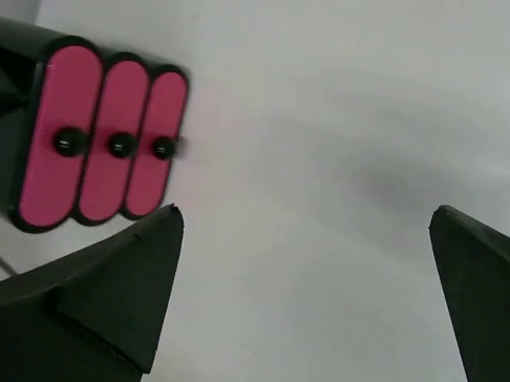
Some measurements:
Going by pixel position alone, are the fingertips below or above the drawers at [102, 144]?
In the picture, the fingertips are below the drawers at [102, 144].
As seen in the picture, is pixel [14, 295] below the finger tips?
Yes.
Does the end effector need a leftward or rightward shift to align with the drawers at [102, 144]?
Left for the drawers at [102, 144].
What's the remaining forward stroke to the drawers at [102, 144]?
The drawers at [102, 144]: 0.203 m.
